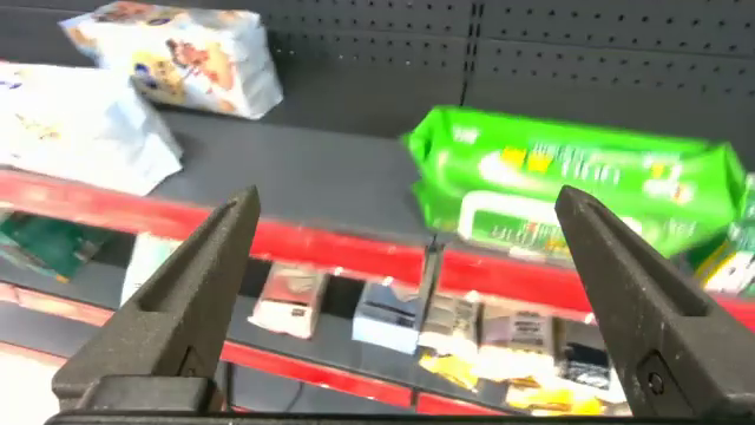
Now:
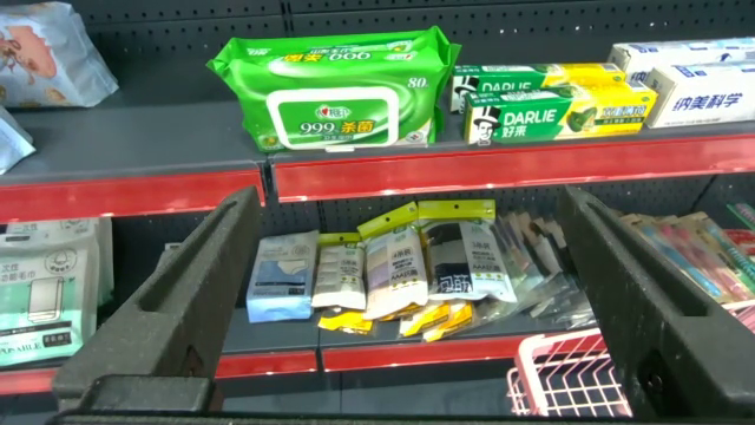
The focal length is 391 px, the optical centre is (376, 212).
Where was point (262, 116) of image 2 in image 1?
[449, 206]
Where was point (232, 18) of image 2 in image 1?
[410, 34]
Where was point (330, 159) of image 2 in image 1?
[509, 261]
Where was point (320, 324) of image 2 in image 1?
[421, 361]
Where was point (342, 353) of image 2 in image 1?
[439, 401]
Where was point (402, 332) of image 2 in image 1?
[509, 401]
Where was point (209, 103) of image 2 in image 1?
[372, 138]
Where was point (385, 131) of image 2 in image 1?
hidden
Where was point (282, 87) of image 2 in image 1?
[488, 188]
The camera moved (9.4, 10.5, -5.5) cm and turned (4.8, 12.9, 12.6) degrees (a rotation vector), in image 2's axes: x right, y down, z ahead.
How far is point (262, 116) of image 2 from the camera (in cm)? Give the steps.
Same point in image 1: (449, 206)
Lens distortion: small
Corrected for the turn = (449, 206) rotated by (-4.8, -12.9, -12.6) degrees = (361, 233)
Shift in y = 233 - 116 = 117 px
Pixels from centre = 233 - 212 = 21 px
Depth = (focal length × move down - pixels from centre × move ahead) / shift = (391 × 10.5 - 21 × (-5.5)) / 117 = (4105.5 - (-115.5)) / 117 = 4221 / 117 = 36.1 cm
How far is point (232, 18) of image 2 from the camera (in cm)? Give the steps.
Same point in image 1: (410, 34)
Lens distortion: small
Corrected for the turn = (410, 34) rotated by (-4.8, -12.9, -12.6) degrees = (287, 76)
Shift in y = 76 - 18 = 58 px
Pixels from centre = 76 - 212 = -136 px
Depth = (focal length × move down - pixels from centre × move ahead) / shift = (391 × 10.5 - (-136) × (-5.5)) / 58 = (4105.5 - 748) / 58 = 3357.5 / 58 = 57.9 cm
